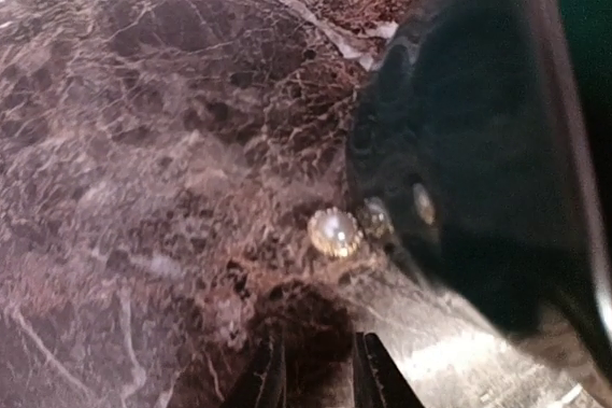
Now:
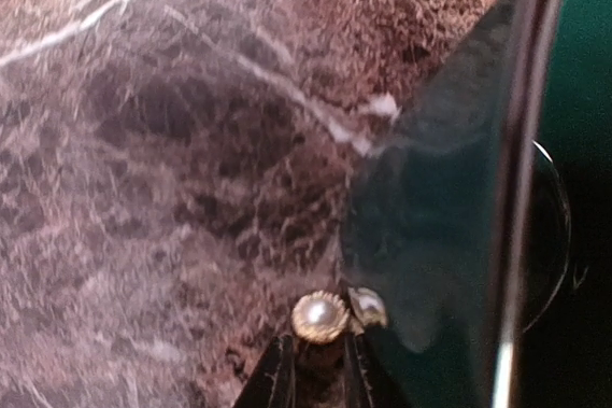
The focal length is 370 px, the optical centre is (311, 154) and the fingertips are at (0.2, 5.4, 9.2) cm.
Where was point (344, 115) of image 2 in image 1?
[353, 36]
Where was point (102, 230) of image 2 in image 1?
[108, 138]
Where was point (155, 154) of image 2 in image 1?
[168, 65]
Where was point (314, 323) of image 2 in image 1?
[329, 239]
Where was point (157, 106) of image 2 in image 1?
[173, 20]
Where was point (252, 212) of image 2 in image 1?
[261, 120]
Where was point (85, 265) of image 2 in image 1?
[87, 175]
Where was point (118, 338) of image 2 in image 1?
[115, 252]
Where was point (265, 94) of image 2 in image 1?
[278, 13]
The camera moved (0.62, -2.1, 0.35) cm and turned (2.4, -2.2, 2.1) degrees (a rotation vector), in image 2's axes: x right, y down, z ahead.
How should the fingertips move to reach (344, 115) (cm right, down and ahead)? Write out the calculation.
Same point in image 1: (353, 36)
Lens distortion: small
With the camera's turn undone = (353, 36) rotated by (-2.4, 2.2, -2.1) degrees = (363, 51)
Shift in y = 51 - 115 = -64 px
Pixels from centre = 51 - 154 = -103 px
Depth = (focal length * move down - pixels from centre * move ahead) / shift = (370 * (-2.1) - (-103) * 0.35) / (-64) = (-777 - (-36.05)) / (-64) = -740.95 / (-64) = 11.6 cm
Right of the camera = (x - centre x) * depth / focal length = (344 - 311) * 11.6 / 370 = 1.0 cm
Down from the camera = (y - centre y) * depth / focal length = (115 - 154) * 11.6 / 370 = -1.2 cm
From the fingertips = (right, down, depth) - fingertips = (1.0, -1.2, 11.6) - (0.2, 5.4, 9.2) = (0.8, -6.6, 2.4) cm
Would the fingertips close on that exact spot? no
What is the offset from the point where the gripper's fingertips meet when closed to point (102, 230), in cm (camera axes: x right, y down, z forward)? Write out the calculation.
Same point in image 1: (108, 138)
Lens distortion: too large to triangulate
Depth by eye ≈ 9.7 cm
Right of the camera ≈ -6.2 cm
Down from the camera ≈ 2.3 cm
From the fingertips = (right, down, depth) - fingertips = (-6.2, 2.3, 9.7) - (0.2, 5.4, 9.2) = (-6.4, -3.1, 0.5) cm
Would the fingertips close on that exact spot? no
